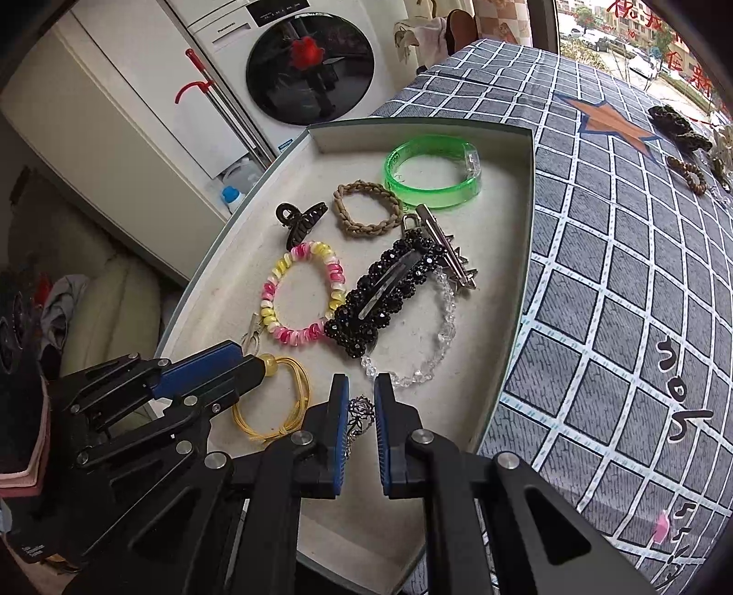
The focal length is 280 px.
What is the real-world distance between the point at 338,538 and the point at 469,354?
122 mm

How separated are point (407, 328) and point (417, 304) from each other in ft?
0.049

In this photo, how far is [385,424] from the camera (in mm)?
86

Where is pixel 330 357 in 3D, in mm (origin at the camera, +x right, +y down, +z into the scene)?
(-16, 25, 159)

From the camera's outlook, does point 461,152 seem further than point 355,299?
Yes

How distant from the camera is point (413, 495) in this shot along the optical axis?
6.6cm

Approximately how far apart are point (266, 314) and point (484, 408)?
14.1cm

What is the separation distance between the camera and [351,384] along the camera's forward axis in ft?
0.489

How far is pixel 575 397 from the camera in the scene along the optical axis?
10.8 centimetres

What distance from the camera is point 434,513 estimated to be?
0.050 m

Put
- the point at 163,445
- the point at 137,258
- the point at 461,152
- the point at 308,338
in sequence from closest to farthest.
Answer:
the point at 163,445 → the point at 308,338 → the point at 461,152 → the point at 137,258

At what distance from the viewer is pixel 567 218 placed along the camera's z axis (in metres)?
0.146

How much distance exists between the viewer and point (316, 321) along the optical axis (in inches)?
6.74

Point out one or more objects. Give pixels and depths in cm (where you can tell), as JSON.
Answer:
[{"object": "grey checked cloth", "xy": [618, 283]}, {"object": "silver chain", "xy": [360, 414]}, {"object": "clear bead bracelet", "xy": [440, 338]}, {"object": "shallow white tray", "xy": [248, 238], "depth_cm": 22.2}]

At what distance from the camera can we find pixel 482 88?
243 millimetres

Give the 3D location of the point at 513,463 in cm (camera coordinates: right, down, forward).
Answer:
(4.2, 4.1, 6.0)

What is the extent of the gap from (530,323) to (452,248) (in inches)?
2.54
